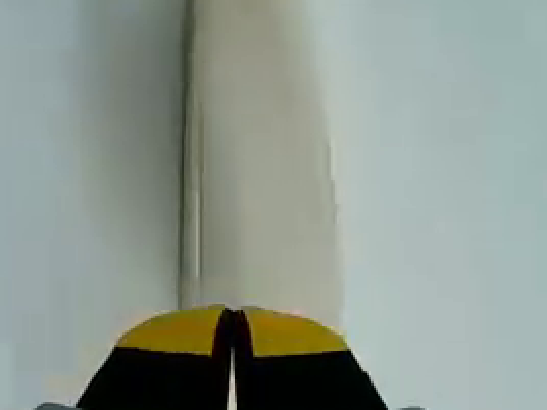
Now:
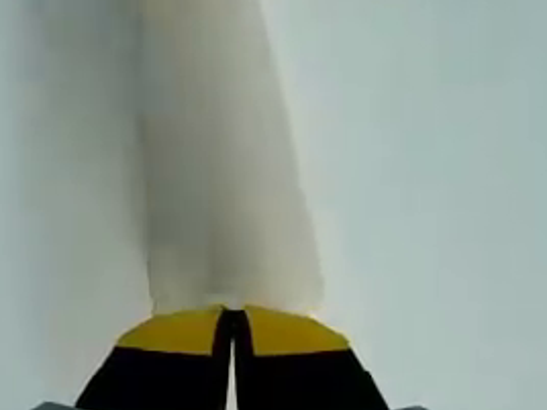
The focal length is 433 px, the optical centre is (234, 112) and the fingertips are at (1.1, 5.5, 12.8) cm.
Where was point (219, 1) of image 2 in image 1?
[286, 49]
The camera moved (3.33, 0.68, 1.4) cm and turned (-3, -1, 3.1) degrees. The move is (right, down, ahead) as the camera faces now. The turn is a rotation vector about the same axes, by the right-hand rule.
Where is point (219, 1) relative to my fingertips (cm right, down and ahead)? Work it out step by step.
Same point in image 1: (286, 49)
Lens distortion: small
With the camera's turn undone = (286, 49) rotated by (3, 1, -3.1) degrees = (290, 23)
Parallax in x = 290 − 219 = 71 px
Pixels from centre = 290 − 234 = 56 px
Depth = (focal length × move right − pixels from centre × move ahead) / parallax = (433 × 3.33 − 56 × 1.4) / 71 = (1441.89 − 78.4) / 71 = 1363.49 / 71 = 19.2 cm
Right of the camera ≈ -0.7 cm
Down from the camera ≈ -5.1 cm
Offset = (right, down, depth) − fingertips = (-0.7, -5.1, 19.2) − (1.1, 5.5, 12.8) = (-1.8, -10.6, 6.4) cm
Is that point where the fingertips would close? no
